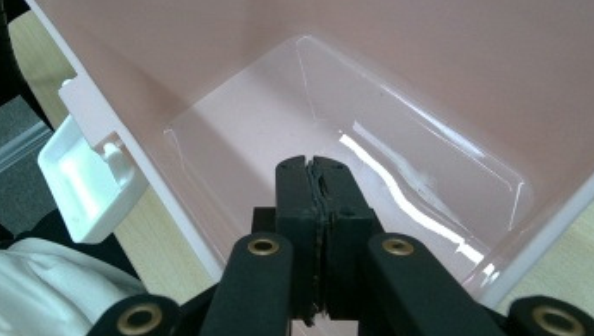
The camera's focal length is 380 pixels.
Find the distance between the box at pixel (326, 52) and the camera. Answer in inches. ~11.2 in.
Find the distance between the white latch at pixel (88, 171) and the camera. Answer in inches. ~4.8 in.
Find the distance between the spot at (307, 212) and the camera. Answer in inches. ~3.1 in.
Find the distance between the spot at (455, 68) and the camera. Answer in inches. ~8.0 in.
Find the distance between the spot at (195, 309) and the camera. Answer in inches. ~2.5 in.
